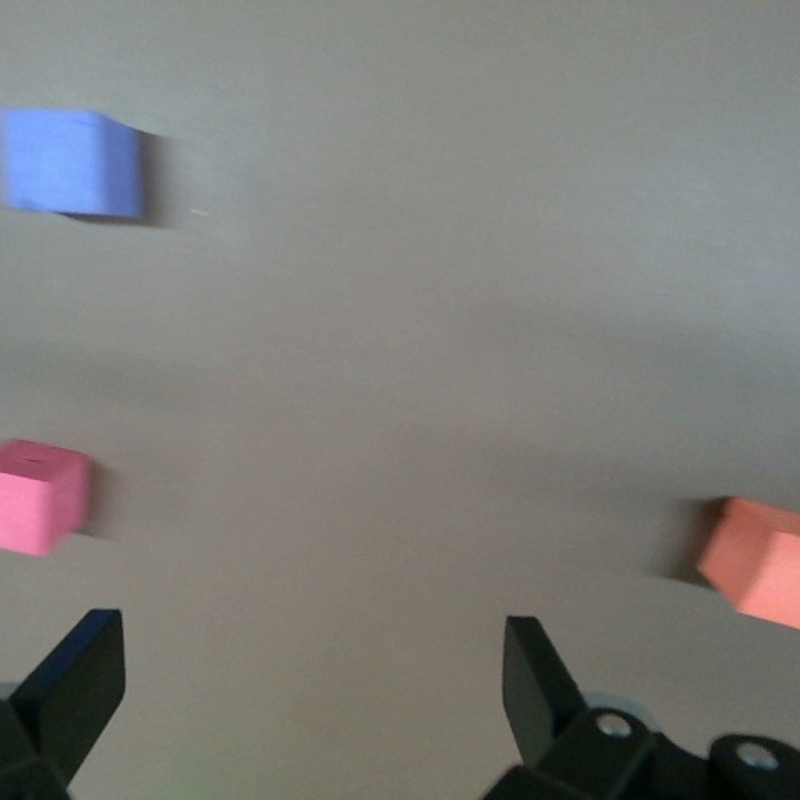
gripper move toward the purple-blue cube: 16.1 cm left, 19.1 cm up, 23.8 cm forward
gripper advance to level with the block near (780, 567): 25.5 cm
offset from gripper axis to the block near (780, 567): 29.1 cm right, 6.6 cm down
